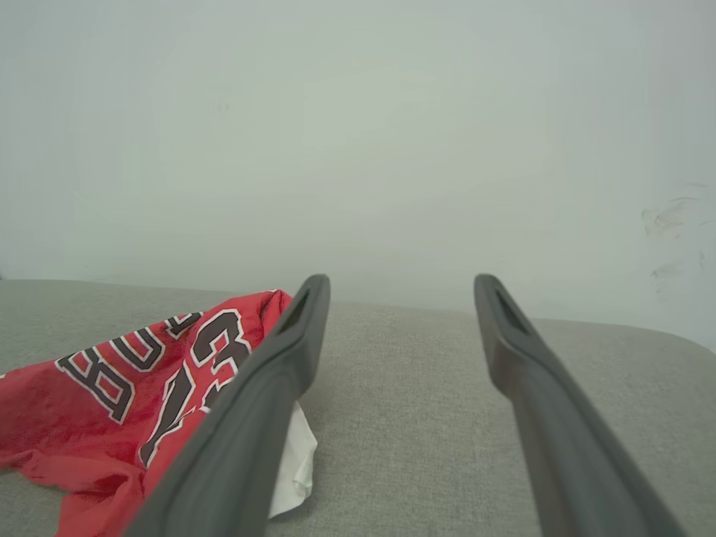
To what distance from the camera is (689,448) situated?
10.04 inches

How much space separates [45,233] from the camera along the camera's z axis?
0.814 meters

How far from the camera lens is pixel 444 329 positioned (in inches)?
16.93

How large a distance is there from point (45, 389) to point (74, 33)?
67.6 centimetres

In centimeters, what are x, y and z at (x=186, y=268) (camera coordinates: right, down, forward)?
(-33.9, 0.1, 75.9)

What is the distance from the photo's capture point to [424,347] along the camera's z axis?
15.18 inches

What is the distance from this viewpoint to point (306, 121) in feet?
1.987

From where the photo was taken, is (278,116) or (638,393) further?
(278,116)

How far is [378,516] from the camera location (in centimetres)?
22.4

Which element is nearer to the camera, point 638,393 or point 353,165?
point 638,393

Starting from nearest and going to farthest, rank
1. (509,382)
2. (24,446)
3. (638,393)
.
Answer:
(509,382), (24,446), (638,393)

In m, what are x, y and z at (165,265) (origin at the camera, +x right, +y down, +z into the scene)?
(-0.382, -0.005, 0.769)

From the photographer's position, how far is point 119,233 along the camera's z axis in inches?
30.26

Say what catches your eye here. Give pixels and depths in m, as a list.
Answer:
- garment (115, 387): 0.277 m

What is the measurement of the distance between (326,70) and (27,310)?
1.717 feet

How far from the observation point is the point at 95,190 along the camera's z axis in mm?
746

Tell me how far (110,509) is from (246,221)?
0.545 metres

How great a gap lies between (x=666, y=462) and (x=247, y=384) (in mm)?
330
